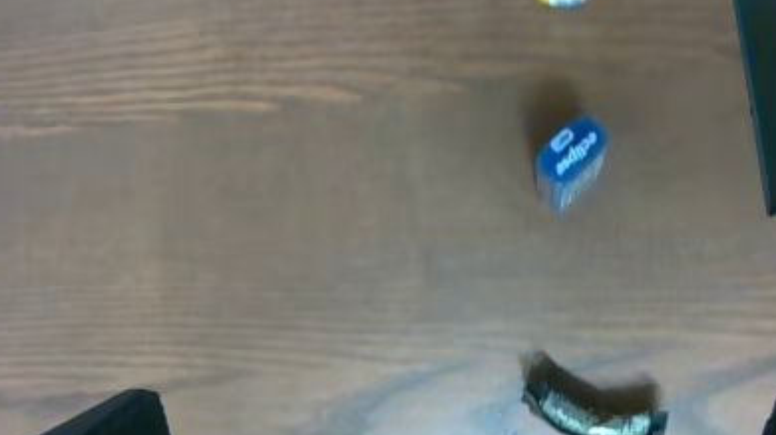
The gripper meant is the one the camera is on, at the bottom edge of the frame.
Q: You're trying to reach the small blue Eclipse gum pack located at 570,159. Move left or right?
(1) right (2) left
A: 1
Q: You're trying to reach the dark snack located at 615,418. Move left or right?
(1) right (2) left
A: 1
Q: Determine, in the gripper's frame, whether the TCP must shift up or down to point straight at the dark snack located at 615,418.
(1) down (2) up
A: 1
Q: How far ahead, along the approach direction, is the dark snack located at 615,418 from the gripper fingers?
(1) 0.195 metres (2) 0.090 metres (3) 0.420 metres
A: 1
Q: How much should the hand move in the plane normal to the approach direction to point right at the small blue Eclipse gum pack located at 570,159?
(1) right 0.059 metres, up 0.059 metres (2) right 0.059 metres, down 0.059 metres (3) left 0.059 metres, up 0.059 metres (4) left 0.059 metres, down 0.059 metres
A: 2
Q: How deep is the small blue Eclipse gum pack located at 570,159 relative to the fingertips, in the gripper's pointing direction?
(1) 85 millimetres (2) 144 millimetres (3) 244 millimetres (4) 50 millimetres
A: 3
